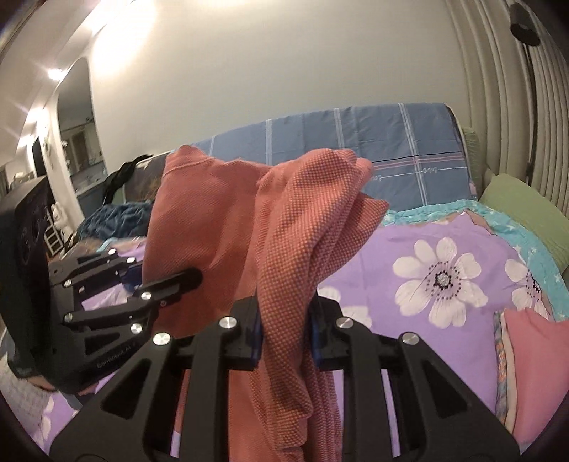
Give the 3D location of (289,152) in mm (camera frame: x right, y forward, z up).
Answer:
(17, 881, 305)

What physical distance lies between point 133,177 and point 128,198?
5.58 inches

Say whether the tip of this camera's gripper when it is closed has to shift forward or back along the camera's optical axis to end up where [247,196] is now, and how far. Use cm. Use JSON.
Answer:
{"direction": "forward", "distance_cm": 5.1}

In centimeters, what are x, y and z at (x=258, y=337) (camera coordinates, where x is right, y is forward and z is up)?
(-1.0, 7.4, -4.2)

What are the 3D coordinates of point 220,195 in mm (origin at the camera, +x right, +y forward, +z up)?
(-52, 171, 24)

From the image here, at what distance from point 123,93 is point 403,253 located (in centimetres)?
205.1

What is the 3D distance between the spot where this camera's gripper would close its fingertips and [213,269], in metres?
0.064

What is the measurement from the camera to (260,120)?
104.1 cm

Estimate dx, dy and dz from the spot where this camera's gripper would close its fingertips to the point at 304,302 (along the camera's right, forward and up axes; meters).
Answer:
(0.007, -0.043, 0.004)

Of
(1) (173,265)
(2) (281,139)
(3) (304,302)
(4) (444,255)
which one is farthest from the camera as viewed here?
(2) (281,139)

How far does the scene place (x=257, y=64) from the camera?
36.56 inches

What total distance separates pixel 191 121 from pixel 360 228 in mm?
1332

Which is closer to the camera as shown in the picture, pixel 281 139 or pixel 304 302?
pixel 304 302

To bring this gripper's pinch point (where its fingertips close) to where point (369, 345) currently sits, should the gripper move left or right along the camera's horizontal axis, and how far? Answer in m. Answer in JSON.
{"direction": "right", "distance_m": 0.028}

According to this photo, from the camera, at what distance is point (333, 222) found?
0.327ft

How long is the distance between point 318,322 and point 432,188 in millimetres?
872

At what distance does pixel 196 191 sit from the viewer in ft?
0.533

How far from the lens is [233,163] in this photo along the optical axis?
7.13 inches

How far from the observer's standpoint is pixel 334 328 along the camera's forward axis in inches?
2.94

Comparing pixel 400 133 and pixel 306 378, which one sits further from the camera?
pixel 400 133

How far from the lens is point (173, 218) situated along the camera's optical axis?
148 mm

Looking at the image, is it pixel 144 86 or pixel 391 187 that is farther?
pixel 144 86

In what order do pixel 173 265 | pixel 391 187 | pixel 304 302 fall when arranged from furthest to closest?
1. pixel 391 187
2. pixel 173 265
3. pixel 304 302

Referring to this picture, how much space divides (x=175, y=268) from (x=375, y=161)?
847 mm

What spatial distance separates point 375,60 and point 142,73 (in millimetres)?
1582

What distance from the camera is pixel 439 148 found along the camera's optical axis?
716 millimetres

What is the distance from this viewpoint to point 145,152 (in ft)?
4.140
